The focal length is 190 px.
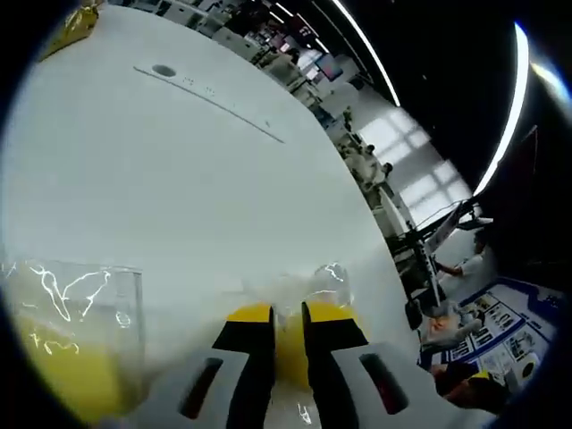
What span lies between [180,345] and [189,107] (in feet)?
0.784

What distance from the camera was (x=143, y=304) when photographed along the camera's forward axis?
2.79 inches

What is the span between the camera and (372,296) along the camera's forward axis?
0.290 m

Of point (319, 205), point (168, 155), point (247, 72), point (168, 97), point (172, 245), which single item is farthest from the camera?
point (247, 72)

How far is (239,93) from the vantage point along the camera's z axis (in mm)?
318

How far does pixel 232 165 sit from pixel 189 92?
0.141 meters

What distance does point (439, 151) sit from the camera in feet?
11.536

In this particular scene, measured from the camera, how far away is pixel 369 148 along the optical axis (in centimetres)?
394.6

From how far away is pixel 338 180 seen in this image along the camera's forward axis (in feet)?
1.639

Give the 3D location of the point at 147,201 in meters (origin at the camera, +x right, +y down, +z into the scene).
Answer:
(-0.097, -0.009, 0.101)

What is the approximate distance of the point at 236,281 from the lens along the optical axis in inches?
5.02

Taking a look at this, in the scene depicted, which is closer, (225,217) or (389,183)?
(225,217)

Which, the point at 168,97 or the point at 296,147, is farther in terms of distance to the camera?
the point at 296,147

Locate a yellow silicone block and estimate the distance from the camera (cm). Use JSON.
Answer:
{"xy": [290, 344], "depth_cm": 12.6}

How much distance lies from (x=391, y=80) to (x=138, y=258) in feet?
18.628

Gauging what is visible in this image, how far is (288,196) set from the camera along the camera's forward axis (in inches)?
9.72

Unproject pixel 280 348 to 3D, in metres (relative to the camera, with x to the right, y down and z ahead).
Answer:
(-0.007, 0.101, 0.117)

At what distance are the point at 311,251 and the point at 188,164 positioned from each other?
16.4cm
